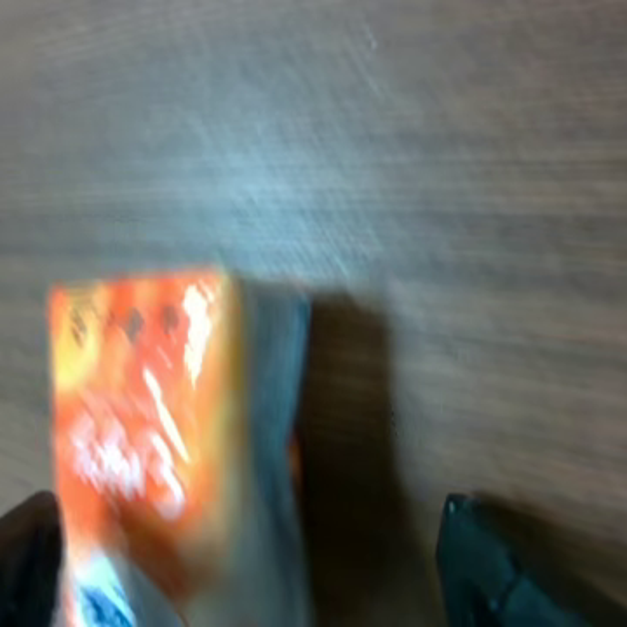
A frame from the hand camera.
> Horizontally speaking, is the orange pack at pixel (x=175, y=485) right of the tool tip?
No.
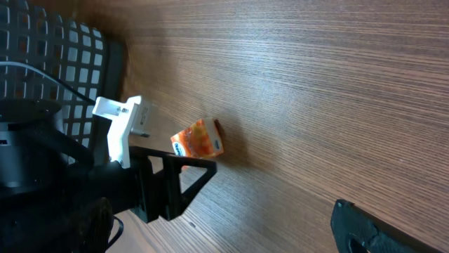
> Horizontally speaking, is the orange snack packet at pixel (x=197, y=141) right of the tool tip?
No.
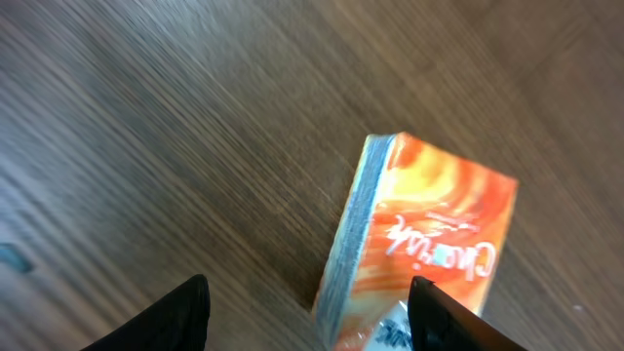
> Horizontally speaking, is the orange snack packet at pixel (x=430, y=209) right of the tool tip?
Yes.
